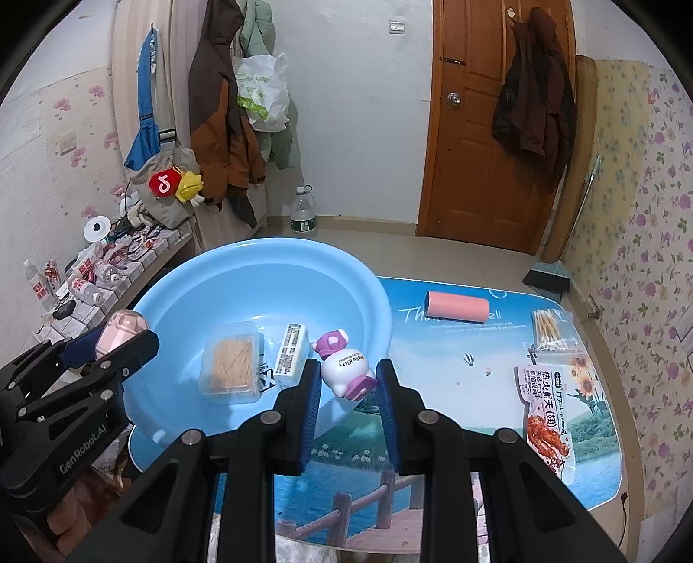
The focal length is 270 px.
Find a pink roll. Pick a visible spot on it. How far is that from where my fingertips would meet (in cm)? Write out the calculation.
Where the fingertips would meet: at (349, 370), depth: about 12.9 cm
Pink roll: at (455, 305), depth: about 32.3 cm
Forward = object depth - fingertip depth = 32.3 - 12.9 = 19.4 cm
Right of the fingertips: about 13.9 cm
Down from the fingertips: about -2.5 cm
Straight-line distance = sqrt(forward^2 + right^2 + down^2) = sqrt(19.4^2 + 13.9^2 + (-2.5)^2) = 24.0 cm
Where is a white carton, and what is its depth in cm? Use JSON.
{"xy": [291, 355], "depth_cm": 23.1}
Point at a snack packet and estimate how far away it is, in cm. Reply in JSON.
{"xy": [546, 416], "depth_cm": 20.8}
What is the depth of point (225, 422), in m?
0.222
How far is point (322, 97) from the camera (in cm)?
114.6
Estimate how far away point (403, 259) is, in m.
1.439
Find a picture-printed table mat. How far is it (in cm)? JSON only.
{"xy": [468, 347], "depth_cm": 30.0}
